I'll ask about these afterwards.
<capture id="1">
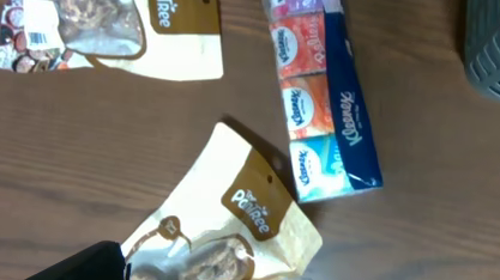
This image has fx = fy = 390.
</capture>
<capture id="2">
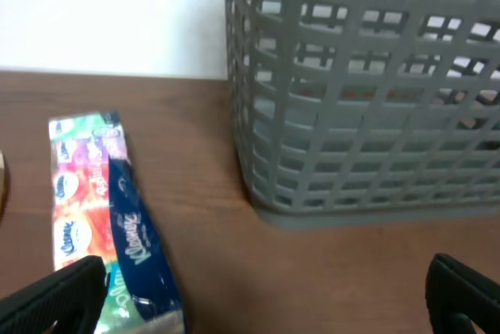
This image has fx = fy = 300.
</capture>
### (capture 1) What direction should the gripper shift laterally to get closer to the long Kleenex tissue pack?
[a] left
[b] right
b

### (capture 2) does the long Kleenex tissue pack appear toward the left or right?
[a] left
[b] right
a

